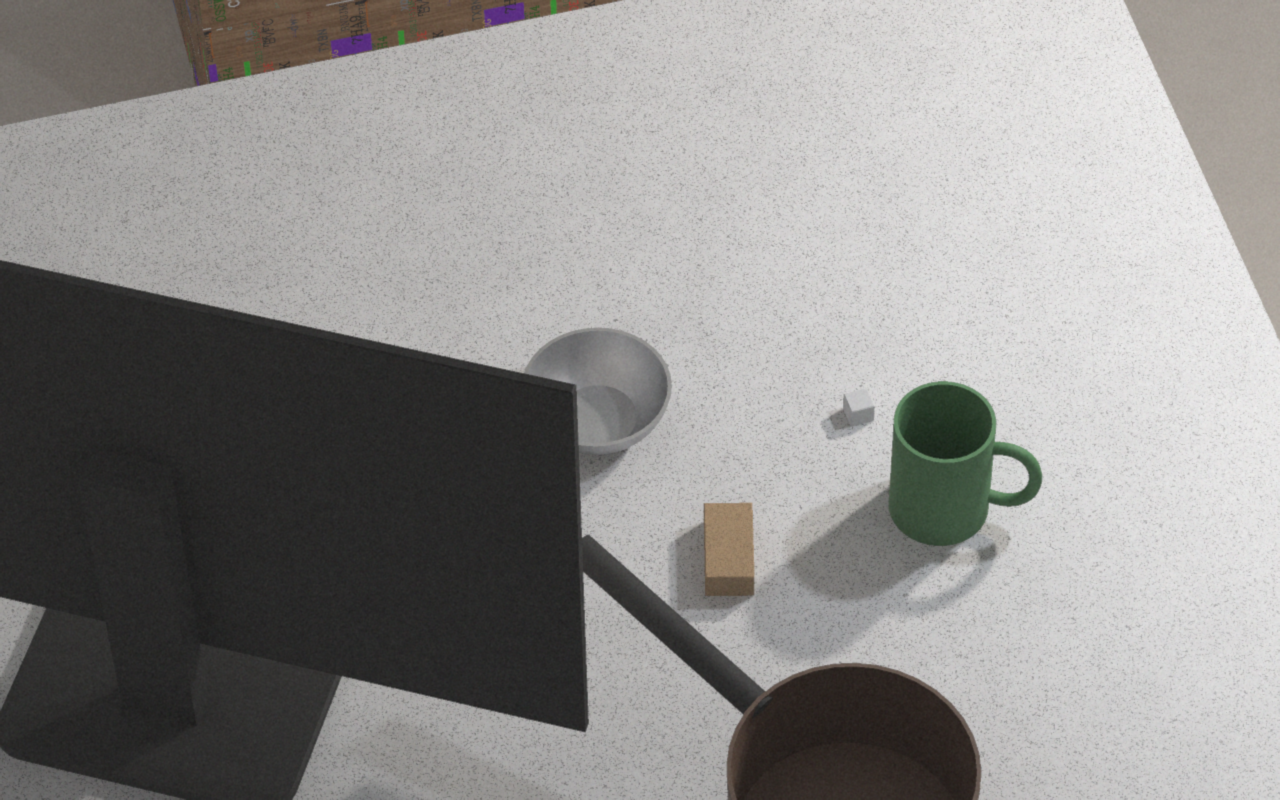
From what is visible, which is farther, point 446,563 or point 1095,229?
point 1095,229

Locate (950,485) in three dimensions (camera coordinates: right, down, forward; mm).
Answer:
(219, 60, 2976)

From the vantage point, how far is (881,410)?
3.11m

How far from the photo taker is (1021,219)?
3220 millimetres

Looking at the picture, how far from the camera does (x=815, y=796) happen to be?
2.90m

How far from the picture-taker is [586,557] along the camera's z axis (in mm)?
2882

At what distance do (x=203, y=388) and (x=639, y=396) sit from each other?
528 millimetres

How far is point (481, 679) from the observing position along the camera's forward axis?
2835 mm

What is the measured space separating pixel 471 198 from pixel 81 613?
51.4 centimetres

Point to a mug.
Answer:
(949, 464)

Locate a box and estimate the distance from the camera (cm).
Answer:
(729, 549), 300.5 cm

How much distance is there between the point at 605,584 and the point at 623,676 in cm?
11.4

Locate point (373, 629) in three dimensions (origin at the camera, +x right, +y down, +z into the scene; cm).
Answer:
(-17.9, 15.4, 282.3)

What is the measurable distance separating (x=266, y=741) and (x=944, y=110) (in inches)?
30.33

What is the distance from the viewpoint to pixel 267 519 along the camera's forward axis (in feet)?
9.04

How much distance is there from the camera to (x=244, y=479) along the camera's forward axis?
107.31 inches

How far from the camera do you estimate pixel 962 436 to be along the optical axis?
3.04m

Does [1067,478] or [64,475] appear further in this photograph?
[1067,478]
